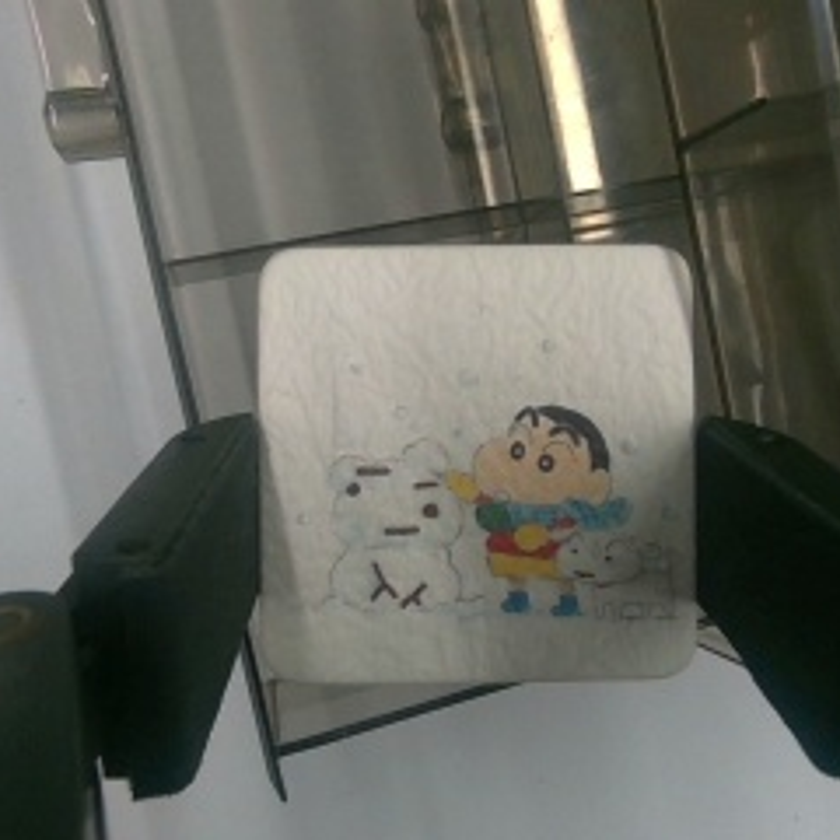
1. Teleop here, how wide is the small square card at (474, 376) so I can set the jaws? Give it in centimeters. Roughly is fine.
5 centimeters
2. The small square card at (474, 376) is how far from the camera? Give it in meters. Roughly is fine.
0.08 meters
